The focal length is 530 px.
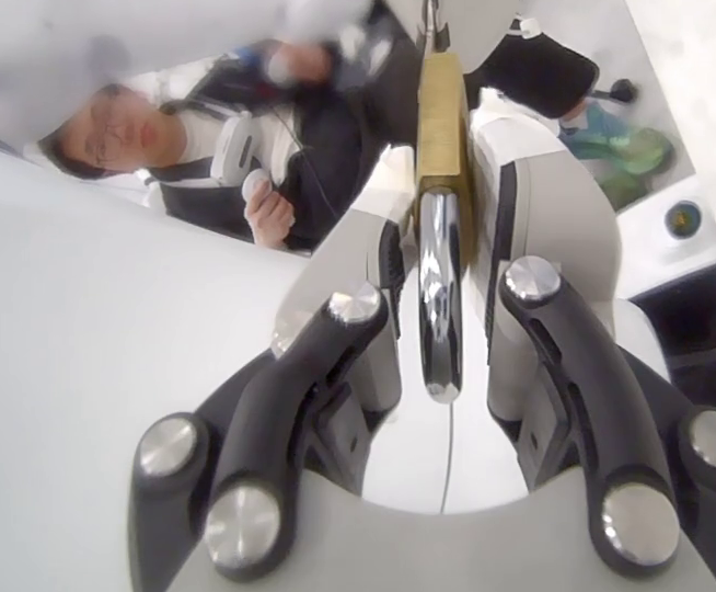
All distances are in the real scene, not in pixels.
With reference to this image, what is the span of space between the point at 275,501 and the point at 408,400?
0.267 metres

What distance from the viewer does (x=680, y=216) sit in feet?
1.921

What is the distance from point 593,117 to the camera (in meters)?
1.074

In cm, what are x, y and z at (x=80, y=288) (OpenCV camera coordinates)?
(-13.3, -0.5, 28.4)

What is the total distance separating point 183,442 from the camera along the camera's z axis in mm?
82

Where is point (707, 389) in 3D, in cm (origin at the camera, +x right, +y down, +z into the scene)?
(44.1, 12.8, 63.7)

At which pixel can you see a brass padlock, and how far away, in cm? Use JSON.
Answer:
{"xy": [438, 127], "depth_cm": 10.0}

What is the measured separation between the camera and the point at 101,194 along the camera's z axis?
1.046ft

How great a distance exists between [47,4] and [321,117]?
2.589ft

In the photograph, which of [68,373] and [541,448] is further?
[68,373]

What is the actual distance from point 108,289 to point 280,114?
3.033 feet

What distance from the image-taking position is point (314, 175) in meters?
1.135

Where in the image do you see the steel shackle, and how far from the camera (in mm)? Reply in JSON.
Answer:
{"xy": [438, 293], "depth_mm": 89}

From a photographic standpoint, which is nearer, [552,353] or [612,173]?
[552,353]

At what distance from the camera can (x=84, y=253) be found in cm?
29.0

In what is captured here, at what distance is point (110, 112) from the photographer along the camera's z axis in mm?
1053

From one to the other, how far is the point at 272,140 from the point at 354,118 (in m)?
0.188

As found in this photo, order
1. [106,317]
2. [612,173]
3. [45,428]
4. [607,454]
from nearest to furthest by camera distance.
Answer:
[607,454]
[45,428]
[106,317]
[612,173]

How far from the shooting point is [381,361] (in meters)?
0.087
